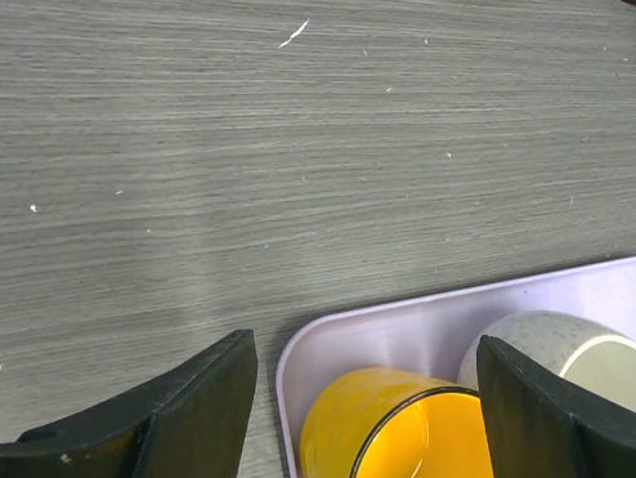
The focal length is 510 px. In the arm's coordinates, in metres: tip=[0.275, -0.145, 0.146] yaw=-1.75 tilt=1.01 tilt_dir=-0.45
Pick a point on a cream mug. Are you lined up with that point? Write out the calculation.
Cream mug: pixel (579, 342)
Where the gripper would land if lowered vertically: (268, 331)
Offset right in the image ≈ 0.132 m
Offset up in the image ≈ -0.003 m
Image right, in the arm's axes = (cos(yaw), sin(yaw)) = (cos(-1.75), sin(-1.75)) = (-0.178, -0.984)
Image up, in the arm's axes = (-sin(yaw), cos(yaw)) = (0.984, -0.178)
Move = offset right × image right + offset up × image up = 0.132 × (-0.178, -0.984) + (-0.003) × (0.984, -0.178) = (-0.026, -0.129) m
New position = tip + move = (0.275, -0.145) + (-0.026, -0.129) = (0.249, -0.274) m
Length of the move = √((-0.026)² + (-0.129)²) = 0.132 m
Lined up (within 0.02 m)? 0.132 ≥ 0.02, so no
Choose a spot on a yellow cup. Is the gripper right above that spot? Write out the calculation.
Yellow cup: pixel (395, 463)
Where the gripper would land if lowered vertically: (268, 331)
Offset right in the image ≈ 0.070 m
Offset up in the image ≈ -0.072 m
Image right, in the arm's axes = (cos(yaw), sin(yaw)) = (cos(-1.75), sin(-1.75)) = (-0.178, -0.984)
Image up, in the arm's axes = (-sin(yaw), cos(yaw)) = (0.984, -0.178)
Move = offset right × image right + offset up × image up = 0.070 × (-0.178, -0.984) + (-0.072) × (0.984, -0.178) = (-0.083, -0.056) m
New position = tip + move = (0.275, -0.145) + (-0.083, -0.056) = (0.192, -0.201) m
Length of the move = √((-0.083)² + (-0.056)²) = 0.100 m
Lined up (within 0.02 m)? 0.100 ≥ 0.02, so no
